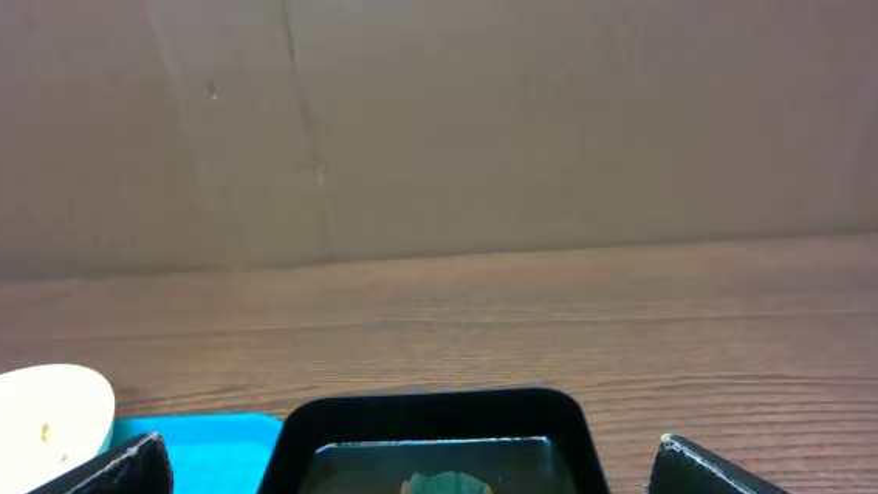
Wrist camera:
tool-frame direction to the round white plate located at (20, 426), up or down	Down.
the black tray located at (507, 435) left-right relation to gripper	Right.
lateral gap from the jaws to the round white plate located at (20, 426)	30.1 centimetres left.
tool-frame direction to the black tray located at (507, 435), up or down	Down.
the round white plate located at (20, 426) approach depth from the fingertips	22.8 centimetres.
